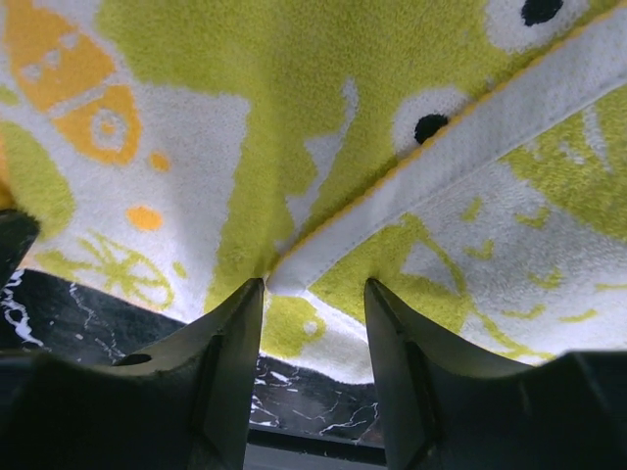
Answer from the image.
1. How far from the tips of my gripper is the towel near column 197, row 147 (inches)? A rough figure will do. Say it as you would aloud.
Three inches.
